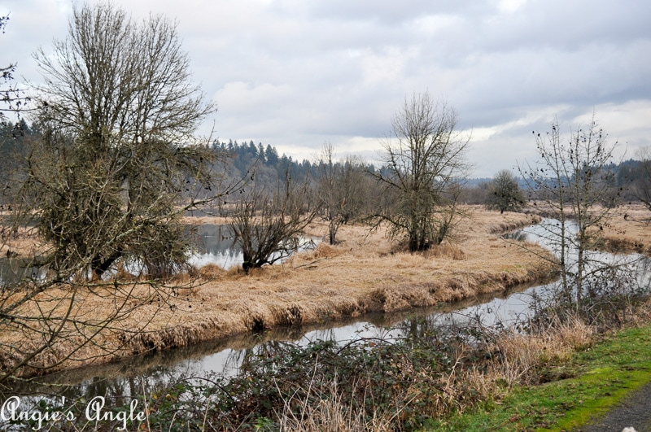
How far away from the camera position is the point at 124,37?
16594 mm

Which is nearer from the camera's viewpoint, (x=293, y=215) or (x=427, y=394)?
(x=427, y=394)

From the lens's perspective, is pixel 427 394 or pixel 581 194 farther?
pixel 581 194

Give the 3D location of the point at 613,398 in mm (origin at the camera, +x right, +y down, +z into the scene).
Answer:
(3281, 2073, 5359)

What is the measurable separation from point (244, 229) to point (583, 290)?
11591mm

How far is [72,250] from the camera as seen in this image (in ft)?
16.4

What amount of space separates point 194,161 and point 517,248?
1672cm

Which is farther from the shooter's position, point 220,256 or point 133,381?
point 220,256

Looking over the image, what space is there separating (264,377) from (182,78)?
14.5 meters

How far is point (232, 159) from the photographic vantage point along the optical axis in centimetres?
1767

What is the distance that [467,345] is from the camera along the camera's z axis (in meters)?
8.71

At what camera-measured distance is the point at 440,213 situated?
2338cm

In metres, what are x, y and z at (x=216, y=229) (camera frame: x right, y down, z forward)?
(-10.26, 1.30, 44.19)

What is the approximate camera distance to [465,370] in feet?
24.6

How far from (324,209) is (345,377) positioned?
103ft

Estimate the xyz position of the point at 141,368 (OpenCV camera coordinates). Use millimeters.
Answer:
(-4028, 3343, 10297)

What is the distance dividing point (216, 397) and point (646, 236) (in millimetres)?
31718

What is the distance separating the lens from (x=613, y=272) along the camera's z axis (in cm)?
1208

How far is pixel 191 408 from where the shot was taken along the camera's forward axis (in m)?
6.25

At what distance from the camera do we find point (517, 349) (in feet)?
25.9

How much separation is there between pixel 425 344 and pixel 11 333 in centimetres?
877

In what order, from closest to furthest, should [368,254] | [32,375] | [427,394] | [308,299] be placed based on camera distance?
[427,394] → [32,375] → [308,299] → [368,254]

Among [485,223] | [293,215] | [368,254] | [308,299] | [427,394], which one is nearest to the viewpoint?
[427,394]
